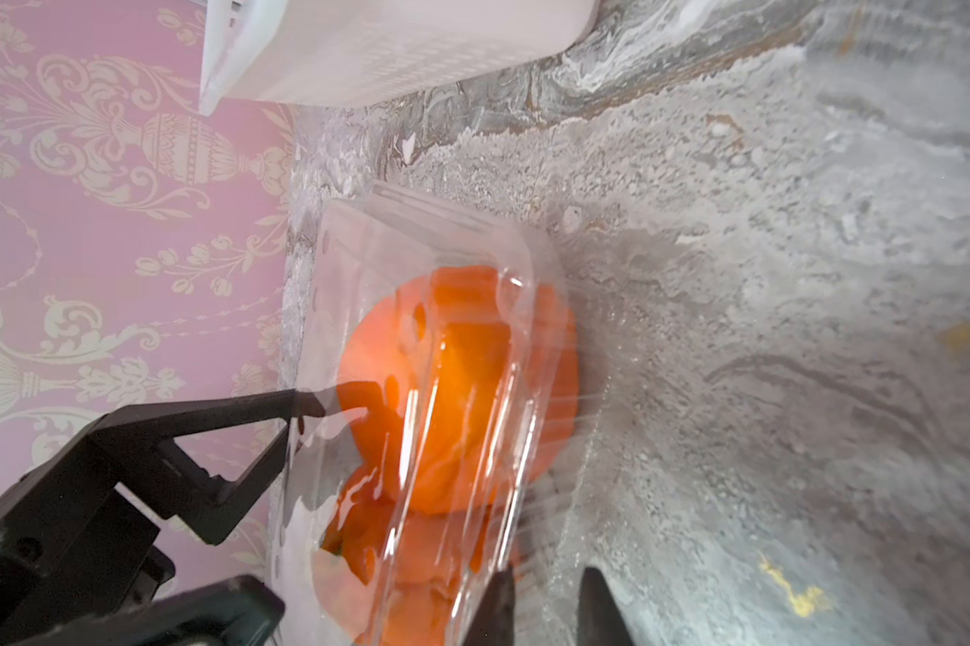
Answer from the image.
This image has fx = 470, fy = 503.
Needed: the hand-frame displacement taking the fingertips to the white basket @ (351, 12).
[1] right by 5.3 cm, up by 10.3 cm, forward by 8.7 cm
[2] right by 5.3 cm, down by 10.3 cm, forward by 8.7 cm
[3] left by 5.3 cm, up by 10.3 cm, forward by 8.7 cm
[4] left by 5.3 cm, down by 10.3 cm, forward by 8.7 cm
[3]
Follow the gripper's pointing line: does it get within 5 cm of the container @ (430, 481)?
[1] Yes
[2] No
[1]
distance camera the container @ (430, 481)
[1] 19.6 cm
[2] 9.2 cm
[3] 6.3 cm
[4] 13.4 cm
[4]
